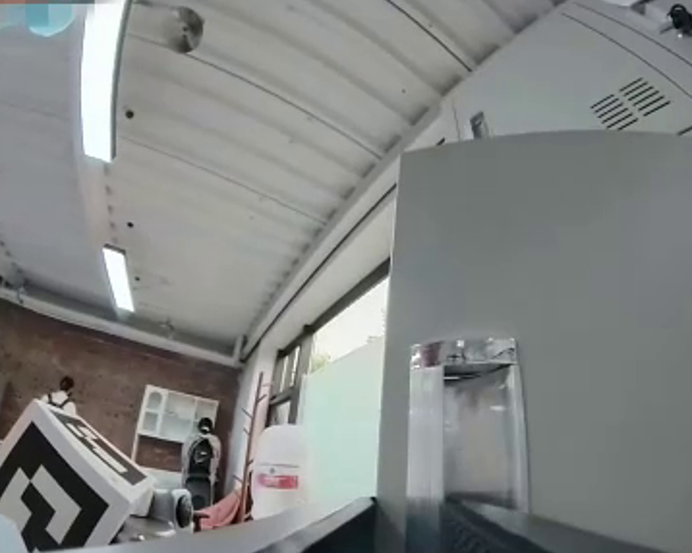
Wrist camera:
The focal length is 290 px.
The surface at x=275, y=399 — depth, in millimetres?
From the viewpoint of this photo, the surface at x=275, y=399 is 3321 millimetres away.
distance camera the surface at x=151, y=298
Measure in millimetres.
In this image, the depth of the surface at x=151, y=298 is roughly 3601 millimetres.
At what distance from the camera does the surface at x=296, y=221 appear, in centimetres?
In this image, the depth of the surface at x=296, y=221 is roughly 239 centimetres.
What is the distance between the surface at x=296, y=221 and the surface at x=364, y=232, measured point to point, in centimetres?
A straight line from the surface at x=296, y=221 to the surface at x=364, y=232 would be 67 centimetres long.
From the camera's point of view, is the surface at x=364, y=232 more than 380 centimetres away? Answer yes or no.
No.
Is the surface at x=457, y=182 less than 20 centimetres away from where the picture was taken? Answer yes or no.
Yes.
